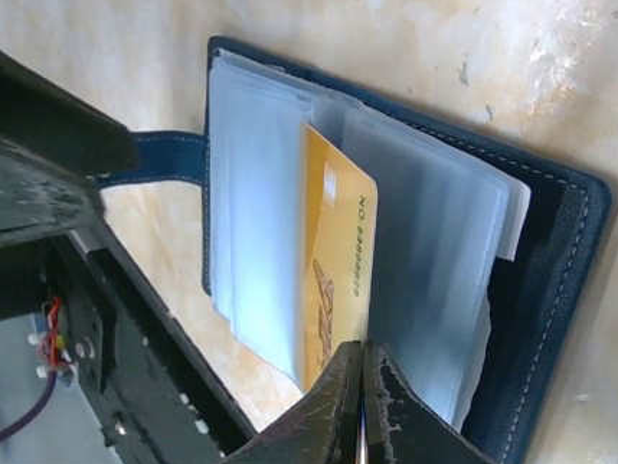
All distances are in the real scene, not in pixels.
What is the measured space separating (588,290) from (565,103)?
0.04 metres

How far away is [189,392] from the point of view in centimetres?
31.8

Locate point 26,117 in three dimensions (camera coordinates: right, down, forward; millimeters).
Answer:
(-81, -33, 193)

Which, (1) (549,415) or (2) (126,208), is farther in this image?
(2) (126,208)

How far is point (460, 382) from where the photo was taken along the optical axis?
5.61 inches

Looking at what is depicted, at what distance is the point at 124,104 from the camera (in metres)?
0.31

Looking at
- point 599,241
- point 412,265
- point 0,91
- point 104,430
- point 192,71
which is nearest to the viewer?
point 599,241

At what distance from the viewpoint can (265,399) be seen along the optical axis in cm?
25.5

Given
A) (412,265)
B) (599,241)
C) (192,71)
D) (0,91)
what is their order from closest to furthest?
(599,241) < (412,265) < (0,91) < (192,71)

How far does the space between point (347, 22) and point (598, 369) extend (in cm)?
11.2

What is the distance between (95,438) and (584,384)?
397 mm

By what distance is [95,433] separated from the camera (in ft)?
1.47

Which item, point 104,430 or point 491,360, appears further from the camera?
point 104,430

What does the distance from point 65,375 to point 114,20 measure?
0.28 meters

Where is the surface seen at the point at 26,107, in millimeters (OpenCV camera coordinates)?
(-81, -36, 192)

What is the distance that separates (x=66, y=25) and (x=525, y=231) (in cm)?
29.7

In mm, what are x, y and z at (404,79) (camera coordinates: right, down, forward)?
(25, -39, 162)

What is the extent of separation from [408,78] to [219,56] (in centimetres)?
8.3

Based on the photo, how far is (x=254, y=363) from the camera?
0.842 feet

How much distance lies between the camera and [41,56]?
39.6cm

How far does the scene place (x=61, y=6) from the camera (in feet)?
1.16

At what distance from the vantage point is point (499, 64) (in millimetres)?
138
